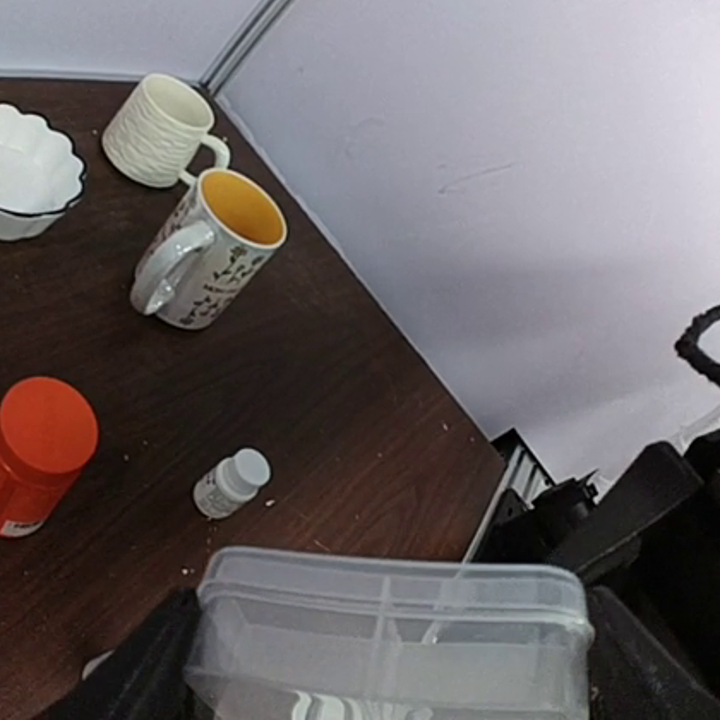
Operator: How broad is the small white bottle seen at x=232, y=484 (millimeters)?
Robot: I'd say 31mm.
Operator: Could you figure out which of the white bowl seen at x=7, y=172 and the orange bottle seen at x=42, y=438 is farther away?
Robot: I think the white bowl.
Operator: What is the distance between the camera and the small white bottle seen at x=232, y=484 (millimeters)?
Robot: That's 373mm.
